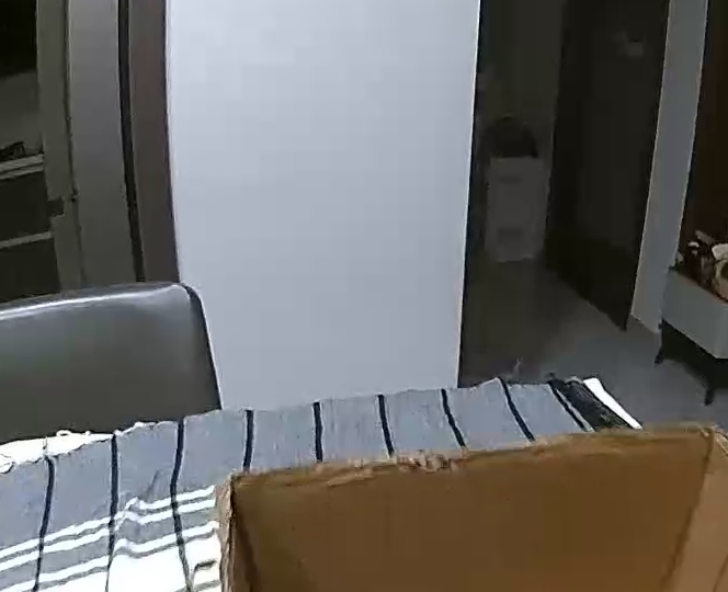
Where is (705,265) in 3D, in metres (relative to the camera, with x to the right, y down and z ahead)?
(1.195, -0.165, 2.201)

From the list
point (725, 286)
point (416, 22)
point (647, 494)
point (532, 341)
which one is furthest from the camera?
point (532, 341)

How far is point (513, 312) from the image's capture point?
9.685 feet

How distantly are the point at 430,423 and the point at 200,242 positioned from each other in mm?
874

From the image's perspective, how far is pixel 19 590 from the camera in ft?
1.305

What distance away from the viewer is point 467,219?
1.429 meters

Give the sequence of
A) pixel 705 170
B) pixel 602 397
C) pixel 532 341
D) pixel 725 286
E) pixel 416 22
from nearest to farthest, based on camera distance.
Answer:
pixel 602 397 → pixel 416 22 → pixel 725 286 → pixel 705 170 → pixel 532 341

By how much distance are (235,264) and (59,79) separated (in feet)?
2.105

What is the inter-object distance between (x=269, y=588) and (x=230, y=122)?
1129 mm

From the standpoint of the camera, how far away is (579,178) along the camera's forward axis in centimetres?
324.8

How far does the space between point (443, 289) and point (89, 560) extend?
1127mm

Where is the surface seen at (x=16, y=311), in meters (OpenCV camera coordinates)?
(-0.365, -0.006, 0.650)

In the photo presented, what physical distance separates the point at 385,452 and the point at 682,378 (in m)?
2.174

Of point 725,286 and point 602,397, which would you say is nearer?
point 602,397

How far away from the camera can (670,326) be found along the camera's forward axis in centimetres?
243.5

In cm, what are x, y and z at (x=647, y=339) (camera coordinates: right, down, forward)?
(118.2, 14.2, 266.8)

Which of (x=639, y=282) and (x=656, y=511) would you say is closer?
(x=656, y=511)

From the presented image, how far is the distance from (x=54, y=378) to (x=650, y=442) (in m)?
0.568

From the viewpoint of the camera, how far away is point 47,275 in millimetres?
3121

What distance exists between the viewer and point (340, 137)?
132.4 centimetres

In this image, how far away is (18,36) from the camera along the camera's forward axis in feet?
10.135

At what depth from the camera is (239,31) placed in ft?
3.990
